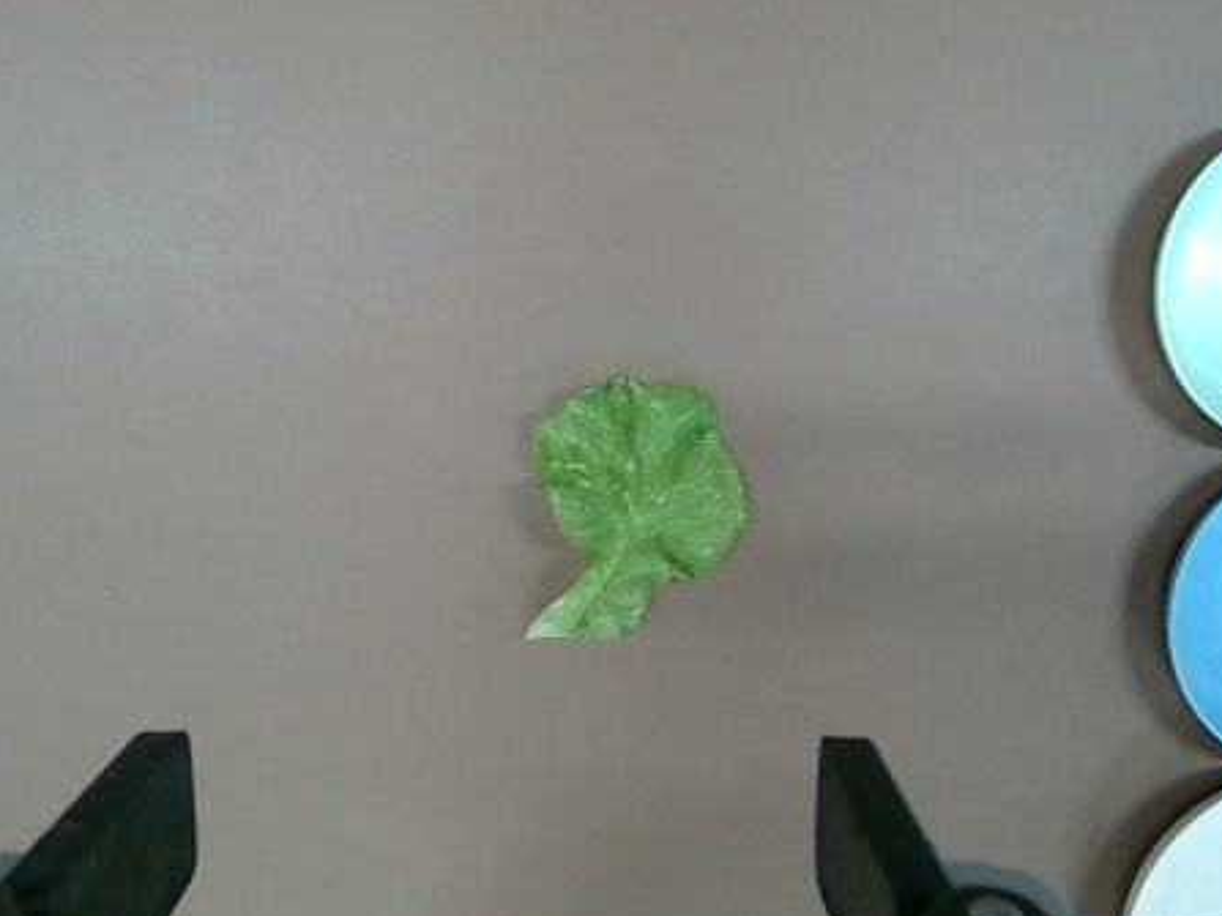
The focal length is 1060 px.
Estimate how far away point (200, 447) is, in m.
0.602
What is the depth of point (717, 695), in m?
0.636
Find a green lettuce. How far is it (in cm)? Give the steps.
Position in the image: (638, 474)
Edge pixels: (636, 623), (643, 380)
Apparent size = √((643 − 636)² + (623 − 380)²) = 243 px
Real size ≈ 14.2 cm
Distance = focal length × real size ÷ apparent size = 1060 × 14.2 ÷ 243 = 61.9 cm
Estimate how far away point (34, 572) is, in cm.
60.1
